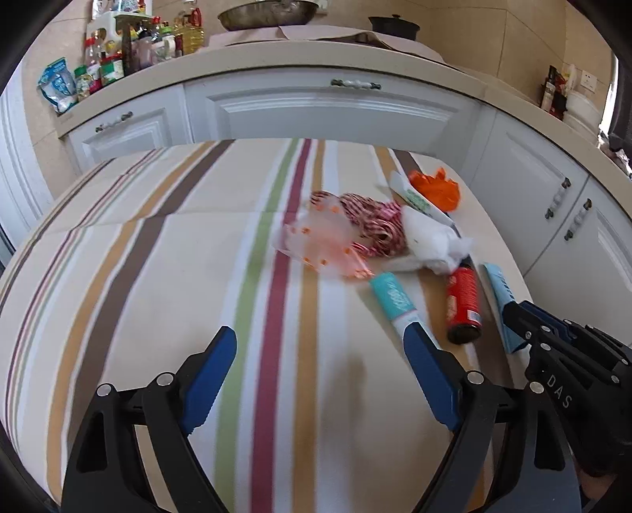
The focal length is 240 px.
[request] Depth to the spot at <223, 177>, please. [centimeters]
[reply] About 26.0 centimeters.
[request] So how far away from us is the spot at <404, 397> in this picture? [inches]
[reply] About 4.5 inches.
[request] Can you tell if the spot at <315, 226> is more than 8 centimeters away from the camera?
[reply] Yes.
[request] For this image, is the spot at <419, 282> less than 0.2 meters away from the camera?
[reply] Yes.
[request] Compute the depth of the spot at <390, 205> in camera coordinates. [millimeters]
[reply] About 181 millimeters.
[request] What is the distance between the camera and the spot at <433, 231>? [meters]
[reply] About 0.153 meters.
